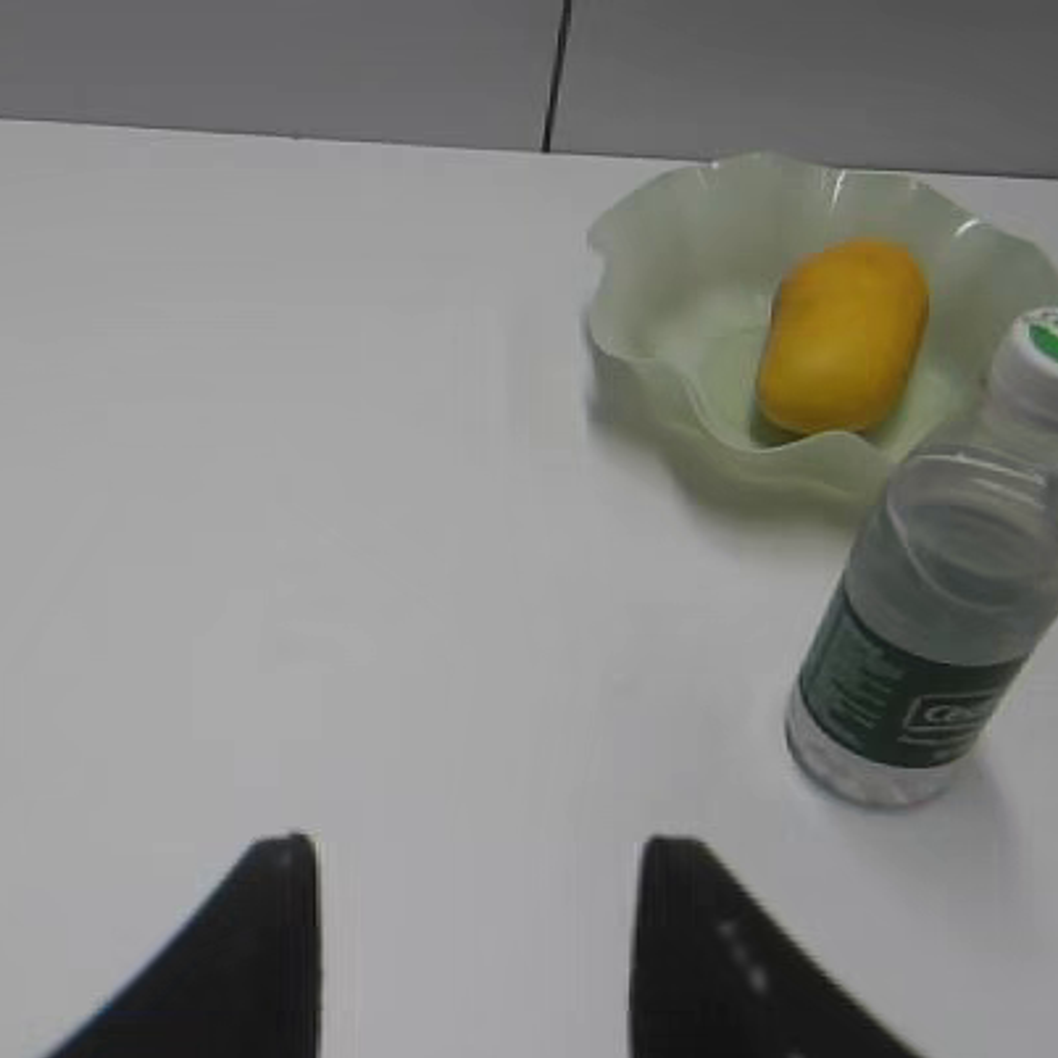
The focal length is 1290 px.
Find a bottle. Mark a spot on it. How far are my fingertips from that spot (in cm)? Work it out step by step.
Where the fingertips would meet: at (468, 925), depth: about 12.0 cm
Bottle: at (967, 554), depth: about 34.9 cm
Forward = object depth - fingertip depth = 34.9 - 12.0 = 22.9 cm
Right of the fingertips: about 13.8 cm
Down from the fingertips: about -4.0 cm
Total distance = sqrt(forward^2 + right^2 + down^2) = sqrt(22.9^2 + 13.8^2 + (-4.0)^2) = 27.0 cm
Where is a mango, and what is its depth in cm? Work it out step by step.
Location: (851, 309)
Edges: (773, 321), (914, 353)
Span in the image = sqrt((914 - 773)^2 + (353 - 321)^2) = 145 px
Real span: about 5.8 cm
Distance from the camera = focal length * real span / span in the image = 1290 * 5.8 / 145 = 51.6 cm
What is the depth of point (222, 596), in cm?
46.8
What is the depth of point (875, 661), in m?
0.382
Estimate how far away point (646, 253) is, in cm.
57.8
